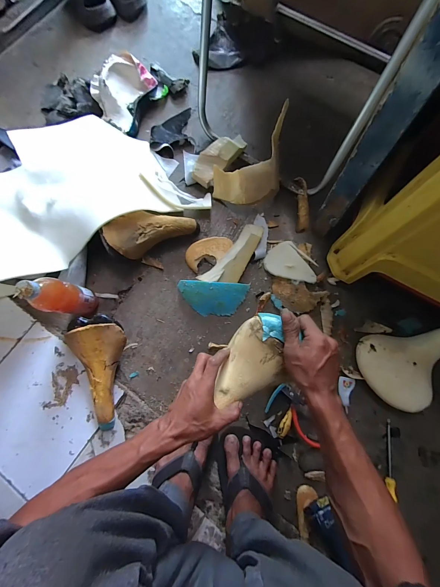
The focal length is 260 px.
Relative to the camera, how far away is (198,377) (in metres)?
0.424

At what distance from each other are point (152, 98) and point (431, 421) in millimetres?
1148

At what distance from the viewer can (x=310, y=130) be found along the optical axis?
809mm

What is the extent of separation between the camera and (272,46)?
0.836 m

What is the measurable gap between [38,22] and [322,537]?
1.697m

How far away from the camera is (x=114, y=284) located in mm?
694

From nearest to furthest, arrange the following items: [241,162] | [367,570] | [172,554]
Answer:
[367,570], [172,554], [241,162]

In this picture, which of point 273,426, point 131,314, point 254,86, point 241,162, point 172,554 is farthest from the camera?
point 254,86

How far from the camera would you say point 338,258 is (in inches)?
25.73

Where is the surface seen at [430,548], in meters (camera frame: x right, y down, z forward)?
(0.437, 0.530, 0.544)

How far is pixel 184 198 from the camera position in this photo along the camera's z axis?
723 mm

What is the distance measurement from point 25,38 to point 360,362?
146.4 cm

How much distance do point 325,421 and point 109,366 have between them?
1.501ft

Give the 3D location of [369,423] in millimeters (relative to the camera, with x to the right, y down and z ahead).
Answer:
(336, 292, 590)

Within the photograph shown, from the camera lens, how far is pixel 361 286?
64.3cm

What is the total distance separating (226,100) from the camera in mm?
821

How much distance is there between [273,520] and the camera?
21.48 inches

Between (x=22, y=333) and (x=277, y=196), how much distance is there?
76.0 cm

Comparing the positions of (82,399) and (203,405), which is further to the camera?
(82,399)

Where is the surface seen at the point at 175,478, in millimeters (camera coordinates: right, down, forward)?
(-88, 369, 523)

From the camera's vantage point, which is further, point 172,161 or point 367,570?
point 172,161

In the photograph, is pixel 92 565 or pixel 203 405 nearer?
pixel 92 565

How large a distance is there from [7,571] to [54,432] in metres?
0.485
